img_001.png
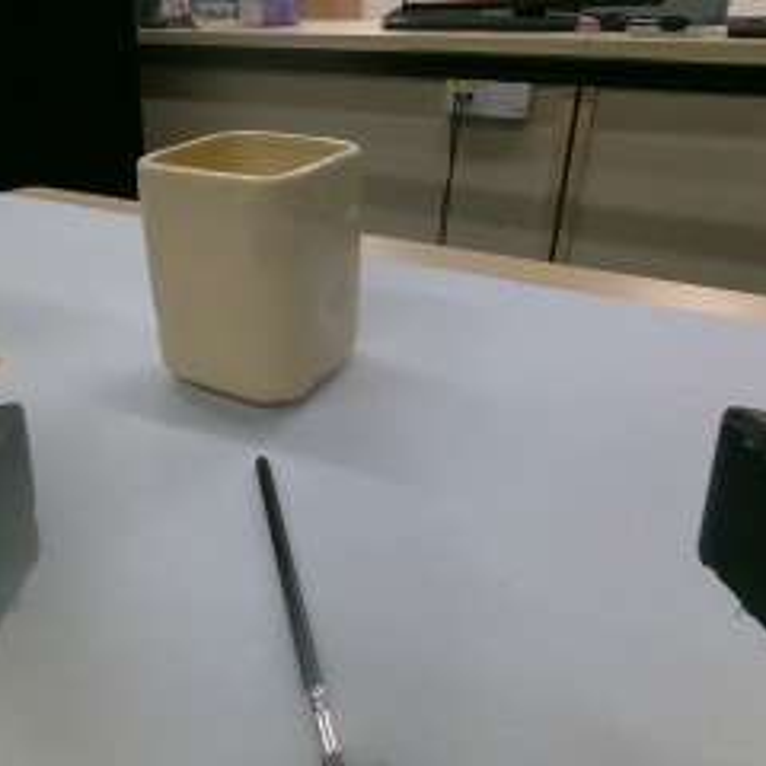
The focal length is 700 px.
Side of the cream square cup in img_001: left.
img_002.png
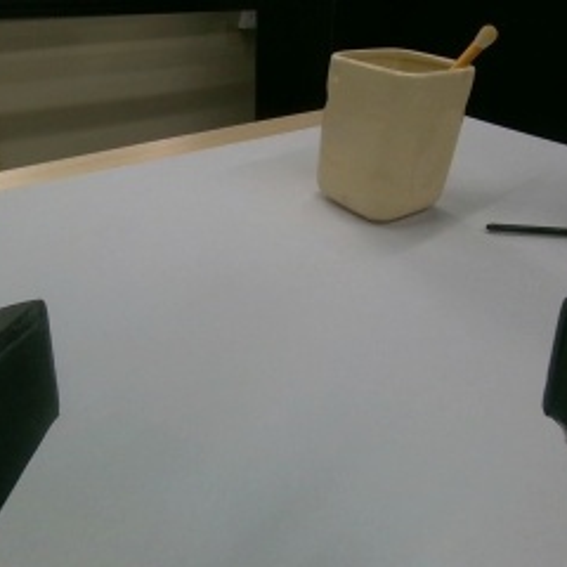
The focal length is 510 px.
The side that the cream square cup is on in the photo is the right.
